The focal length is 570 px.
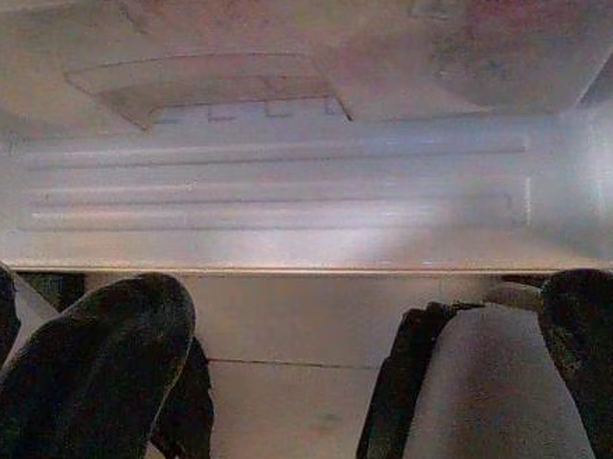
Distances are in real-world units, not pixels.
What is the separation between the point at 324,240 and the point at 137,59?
0.196 m

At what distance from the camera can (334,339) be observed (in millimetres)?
559

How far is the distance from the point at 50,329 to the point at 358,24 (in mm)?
283

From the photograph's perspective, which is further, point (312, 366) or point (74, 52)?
point (312, 366)

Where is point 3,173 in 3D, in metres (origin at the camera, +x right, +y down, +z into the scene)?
(-0.288, -0.053, 0.559)

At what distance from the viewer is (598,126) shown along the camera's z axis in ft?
1.297

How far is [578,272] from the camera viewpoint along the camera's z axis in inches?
3.61

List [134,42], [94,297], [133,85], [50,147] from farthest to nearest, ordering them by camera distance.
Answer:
1. [50,147]
2. [133,85]
3. [134,42]
4. [94,297]

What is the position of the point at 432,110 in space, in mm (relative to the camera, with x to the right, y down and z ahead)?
(96, -91, 430)

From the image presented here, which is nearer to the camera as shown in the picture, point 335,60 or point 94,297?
point 94,297

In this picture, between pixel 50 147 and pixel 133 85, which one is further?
pixel 50 147

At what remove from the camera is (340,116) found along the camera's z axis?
1.527 feet

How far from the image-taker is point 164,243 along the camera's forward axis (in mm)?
510

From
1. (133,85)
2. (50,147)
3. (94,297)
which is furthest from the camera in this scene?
(50,147)

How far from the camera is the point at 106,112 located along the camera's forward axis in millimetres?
470

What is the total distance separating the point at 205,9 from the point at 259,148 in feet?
0.598

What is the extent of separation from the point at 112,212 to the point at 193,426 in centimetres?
22.4

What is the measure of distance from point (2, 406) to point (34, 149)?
1.776 feet

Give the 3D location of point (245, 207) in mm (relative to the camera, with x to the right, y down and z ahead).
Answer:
(-52, -19, 490)

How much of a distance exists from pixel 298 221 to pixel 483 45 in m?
0.210

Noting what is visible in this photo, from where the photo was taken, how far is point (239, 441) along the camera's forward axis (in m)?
0.571

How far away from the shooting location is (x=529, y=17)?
297mm

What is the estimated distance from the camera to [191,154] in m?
0.503
